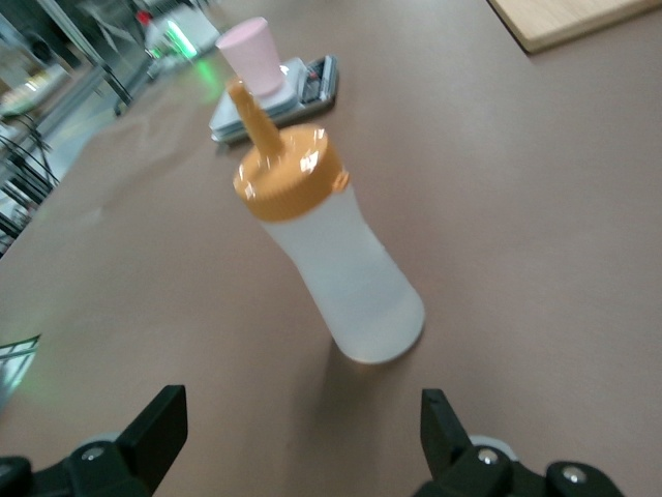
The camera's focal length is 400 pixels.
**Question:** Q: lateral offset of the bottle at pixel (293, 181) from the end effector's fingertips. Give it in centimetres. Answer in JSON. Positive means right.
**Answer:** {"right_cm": -0.7}

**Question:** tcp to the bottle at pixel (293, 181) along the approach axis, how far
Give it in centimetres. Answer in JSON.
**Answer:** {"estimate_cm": 2.3}

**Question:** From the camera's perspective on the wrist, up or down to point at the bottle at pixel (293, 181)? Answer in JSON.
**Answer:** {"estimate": "up"}

